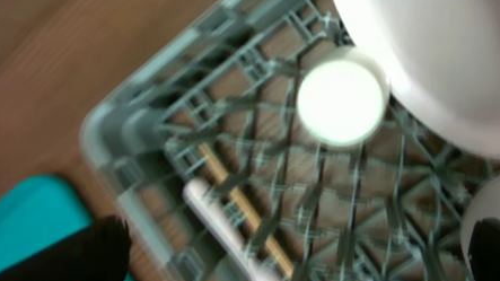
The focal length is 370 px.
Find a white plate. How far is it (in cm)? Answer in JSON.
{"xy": [439, 26], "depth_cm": 23.8}
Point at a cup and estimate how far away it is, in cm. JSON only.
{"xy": [338, 103], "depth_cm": 24.2}
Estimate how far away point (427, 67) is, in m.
0.27
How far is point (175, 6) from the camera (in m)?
0.39
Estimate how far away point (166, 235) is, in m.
0.30
